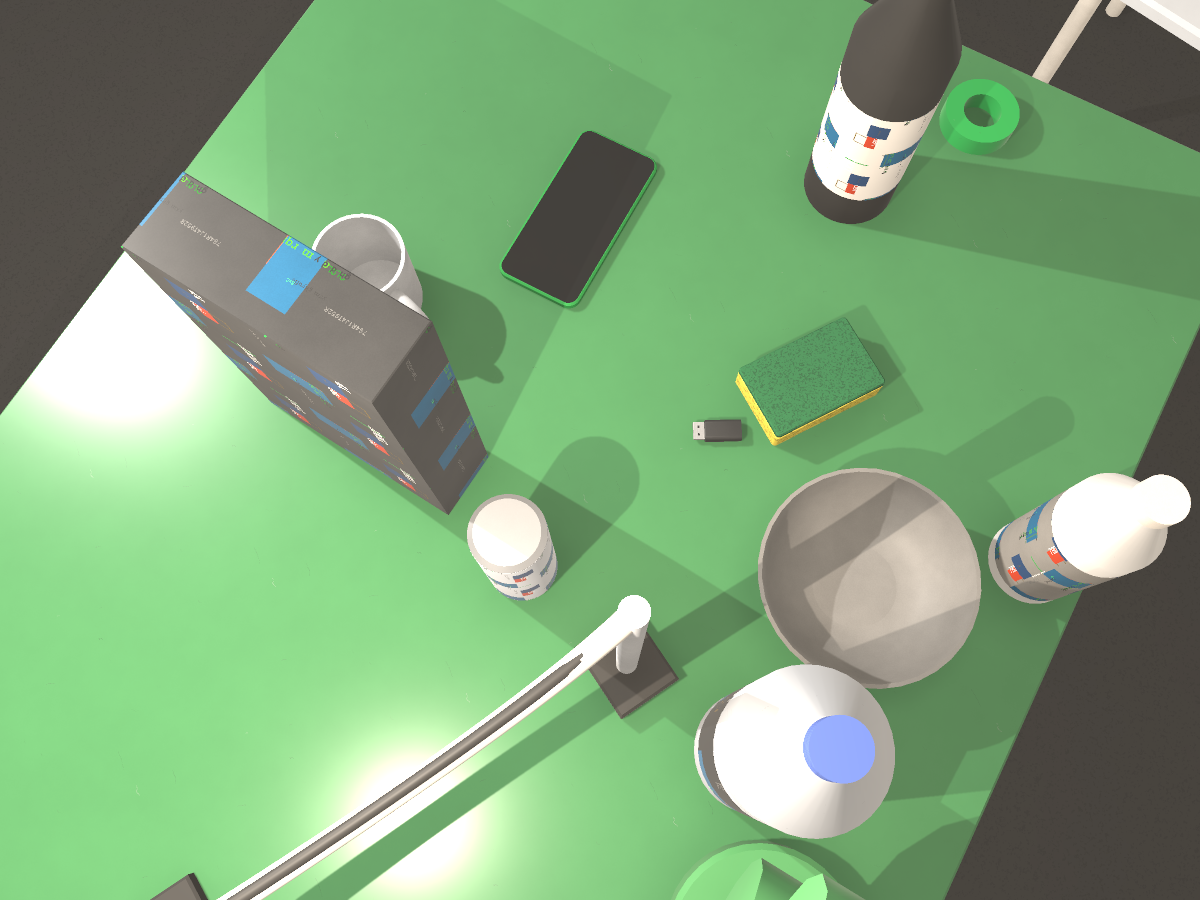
Prompt: What is the distance between the camera and the bottle near (798, 751)?
[A] 291 mm
[B] 169 mm
[C] 501 mm
Response: [C] 501 mm

Prompt: is the can near (513, 546) closer than 300 mm to the camera
[A] Yes
[B] No
Response: [B] No

Prompt: what is distance of the phone near (578, 219) to the camera
[A] 1744 mm
[B] 3418 mm
[C] 6697 mm
[D] 890 mm
Response: [D] 890 mm

Prompt: 1000 mm — is the plug near (718, 430) closer than that to the camera?
[A] Yes
[B] No
Response: [A] Yes

Prompt: In this image, which is closer: pixel (172, 273) or pixel (1075, 615)?
[A] pixel (172, 273)
[B] pixel (1075, 615)
Response: [A] pixel (172, 273)

Prompt: Check: pixel (1062, 314) nearer than 2000 mm to camera?
[A] No
[B] Yes
Response: [B] Yes

